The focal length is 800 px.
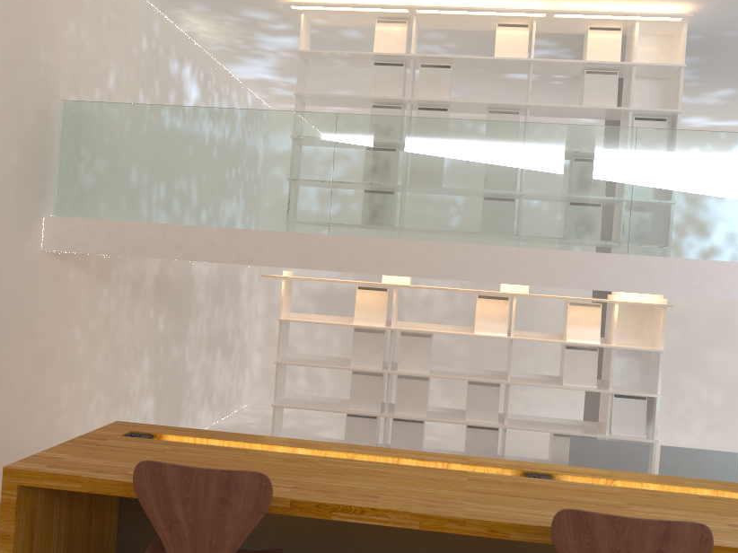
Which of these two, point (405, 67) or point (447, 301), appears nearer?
point (405, 67)

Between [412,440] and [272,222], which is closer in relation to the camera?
[272,222]

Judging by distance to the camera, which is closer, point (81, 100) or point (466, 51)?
point (81, 100)

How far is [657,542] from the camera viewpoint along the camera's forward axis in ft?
6.40

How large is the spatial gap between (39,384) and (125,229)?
118 centimetres

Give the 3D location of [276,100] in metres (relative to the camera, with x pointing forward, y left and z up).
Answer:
(9.96, 1.16, 2.20)

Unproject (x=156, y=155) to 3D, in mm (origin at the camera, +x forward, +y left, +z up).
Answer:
(5119, 1366, 777)

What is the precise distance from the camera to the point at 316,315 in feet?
21.1

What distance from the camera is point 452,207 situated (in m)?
4.88

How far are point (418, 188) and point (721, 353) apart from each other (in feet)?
21.0

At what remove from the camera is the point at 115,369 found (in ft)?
20.7

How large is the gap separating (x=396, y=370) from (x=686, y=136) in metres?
2.66

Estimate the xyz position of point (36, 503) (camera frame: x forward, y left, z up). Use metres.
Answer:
(2.44, 1.02, -0.69)

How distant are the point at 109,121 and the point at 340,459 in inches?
131

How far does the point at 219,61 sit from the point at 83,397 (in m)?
3.94

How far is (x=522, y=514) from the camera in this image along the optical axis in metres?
2.22

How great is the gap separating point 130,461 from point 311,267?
98.9 inches

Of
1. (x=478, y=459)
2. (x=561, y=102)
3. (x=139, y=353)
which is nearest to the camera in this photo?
(x=478, y=459)

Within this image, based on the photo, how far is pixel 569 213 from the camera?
15.7 feet

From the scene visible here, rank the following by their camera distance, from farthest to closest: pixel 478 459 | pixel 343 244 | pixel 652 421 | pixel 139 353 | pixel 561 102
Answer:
pixel 561 102 > pixel 139 353 > pixel 652 421 > pixel 343 244 > pixel 478 459

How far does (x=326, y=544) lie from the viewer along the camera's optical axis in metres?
2.94

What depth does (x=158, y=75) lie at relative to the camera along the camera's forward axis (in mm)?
6736

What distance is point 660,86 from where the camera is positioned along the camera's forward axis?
6.08m
